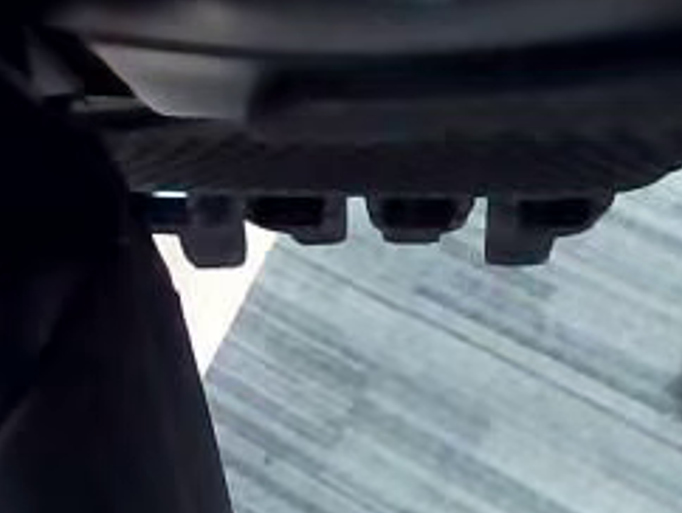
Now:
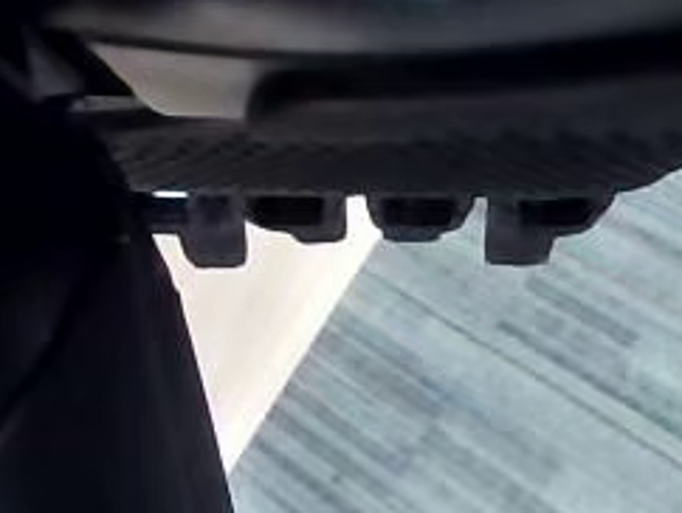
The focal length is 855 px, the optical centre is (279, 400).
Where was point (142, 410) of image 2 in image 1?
on the gripper
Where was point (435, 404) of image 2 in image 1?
[359, 374]
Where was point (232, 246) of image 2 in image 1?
on the gripper
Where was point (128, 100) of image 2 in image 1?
on the gripper
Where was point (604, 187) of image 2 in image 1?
on the gripper
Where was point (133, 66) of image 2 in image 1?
on the gripper
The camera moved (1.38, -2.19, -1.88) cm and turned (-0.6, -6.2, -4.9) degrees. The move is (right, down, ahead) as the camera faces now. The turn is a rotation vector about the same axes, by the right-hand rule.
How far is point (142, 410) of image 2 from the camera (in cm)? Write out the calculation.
Match in image 1: it moves with the camera, so can't triangulate
Estimated depth ~ 6.6 cm
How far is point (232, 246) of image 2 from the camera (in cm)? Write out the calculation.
Match in image 1: it moves with the camera, so can't triangulate
Estimated depth ~ 11.3 cm
